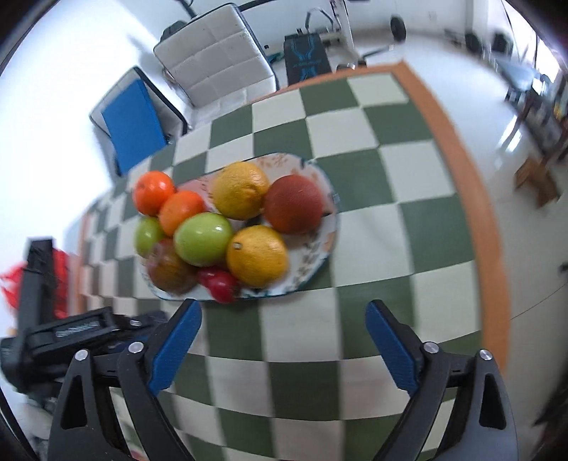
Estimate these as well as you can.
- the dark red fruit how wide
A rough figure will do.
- Side to side, the width of the dark red fruit is about 0.05 m.
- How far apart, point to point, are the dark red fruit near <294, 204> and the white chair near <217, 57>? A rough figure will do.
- As the crow flies, the dark red fruit to the white chair near <217, 57> is 0.88 m.
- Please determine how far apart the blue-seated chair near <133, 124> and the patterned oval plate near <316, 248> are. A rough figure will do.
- distance from the blue-seated chair near <133, 124> to the patterned oval plate is roughly 0.97 m
